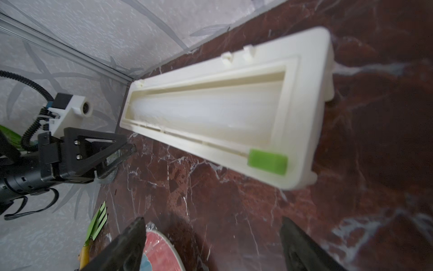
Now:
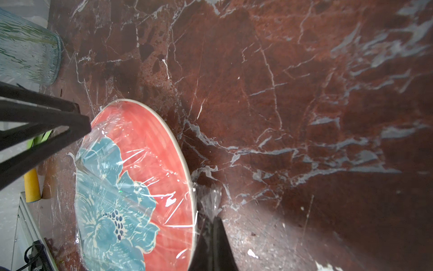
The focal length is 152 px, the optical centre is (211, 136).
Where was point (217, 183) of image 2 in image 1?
out of view
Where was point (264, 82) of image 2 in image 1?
[252, 249]
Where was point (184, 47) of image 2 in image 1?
[197, 194]
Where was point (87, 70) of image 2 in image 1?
[134, 182]
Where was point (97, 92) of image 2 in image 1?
[139, 203]
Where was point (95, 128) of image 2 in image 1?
hidden
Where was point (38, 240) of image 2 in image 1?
out of view
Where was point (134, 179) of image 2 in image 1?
out of view
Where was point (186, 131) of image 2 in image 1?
[199, 269]
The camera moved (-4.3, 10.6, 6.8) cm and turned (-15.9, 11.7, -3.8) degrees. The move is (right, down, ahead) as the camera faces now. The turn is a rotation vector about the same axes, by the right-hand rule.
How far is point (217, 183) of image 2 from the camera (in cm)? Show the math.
Match in image 1: out of view, so can't triangulate
Depth by eye ≈ 14.3 cm
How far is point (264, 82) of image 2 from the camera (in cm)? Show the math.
Match in image 1: (252, 249)
Lens distortion: small, but non-square pixels can throw off triangulation
Depth by eye ≈ 12.5 cm
